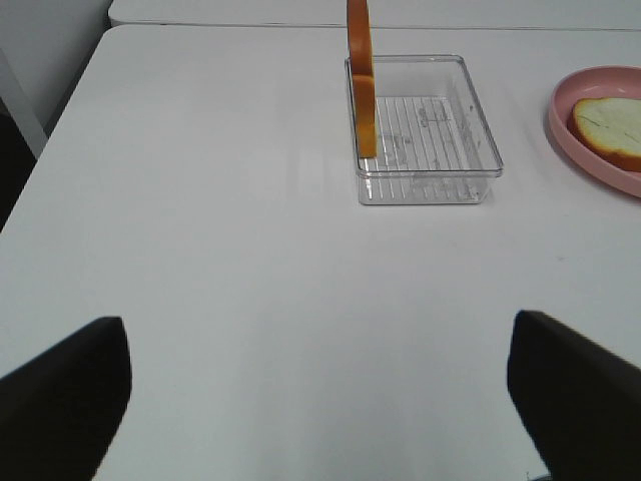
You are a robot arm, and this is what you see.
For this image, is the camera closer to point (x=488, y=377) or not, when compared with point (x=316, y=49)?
Yep.

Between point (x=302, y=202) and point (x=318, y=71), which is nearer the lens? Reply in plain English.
Point (x=318, y=71) and point (x=302, y=202) differ in depth, and the closer of them is point (x=302, y=202).

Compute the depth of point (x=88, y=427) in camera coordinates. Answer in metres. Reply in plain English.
Point (x=88, y=427) appears at a camera distance of 0.10 meters.

